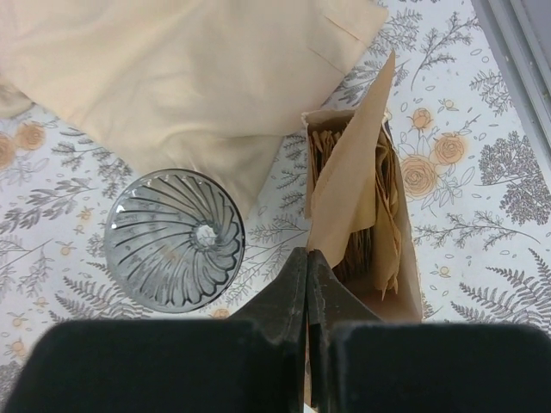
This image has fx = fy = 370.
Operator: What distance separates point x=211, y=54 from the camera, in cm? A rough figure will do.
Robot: Close to 33 cm.
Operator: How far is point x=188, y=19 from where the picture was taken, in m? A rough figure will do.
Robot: Estimated at 0.33 m.
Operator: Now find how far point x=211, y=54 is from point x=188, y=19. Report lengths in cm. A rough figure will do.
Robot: I'd say 4 cm.
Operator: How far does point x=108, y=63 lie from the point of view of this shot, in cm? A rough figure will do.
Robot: Depth: 36 cm.
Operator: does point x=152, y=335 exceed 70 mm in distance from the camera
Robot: no
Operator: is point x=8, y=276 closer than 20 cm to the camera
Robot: no
